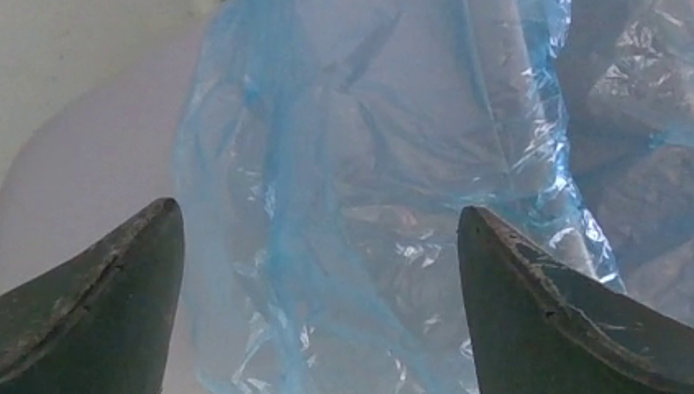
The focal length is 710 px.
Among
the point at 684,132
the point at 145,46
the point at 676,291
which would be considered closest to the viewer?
the point at 676,291

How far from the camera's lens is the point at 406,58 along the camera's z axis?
6.95 inches

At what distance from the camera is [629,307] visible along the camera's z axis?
0.09 m

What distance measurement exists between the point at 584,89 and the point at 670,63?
40mm

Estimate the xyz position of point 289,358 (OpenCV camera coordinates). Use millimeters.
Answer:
(-16, 44, 197)

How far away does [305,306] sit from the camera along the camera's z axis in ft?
0.63

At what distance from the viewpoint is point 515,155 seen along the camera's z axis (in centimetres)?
16.5

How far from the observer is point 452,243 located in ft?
0.57

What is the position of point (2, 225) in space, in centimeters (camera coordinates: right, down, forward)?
(-16.3, 1.3, 32.9)

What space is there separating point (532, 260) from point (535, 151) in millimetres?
59

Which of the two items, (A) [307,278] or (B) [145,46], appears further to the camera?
(B) [145,46]

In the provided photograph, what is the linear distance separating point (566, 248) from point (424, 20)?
0.07 metres

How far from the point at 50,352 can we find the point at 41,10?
13.58 inches

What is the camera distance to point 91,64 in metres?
0.39

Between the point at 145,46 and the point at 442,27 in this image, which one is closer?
the point at 442,27

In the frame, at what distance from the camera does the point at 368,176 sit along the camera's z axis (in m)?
0.18

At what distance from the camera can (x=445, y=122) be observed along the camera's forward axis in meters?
0.17

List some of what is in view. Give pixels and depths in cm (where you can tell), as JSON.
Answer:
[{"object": "bin wall", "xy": [79, 183]}, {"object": "bag", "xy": [448, 100], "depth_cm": 17.1}]
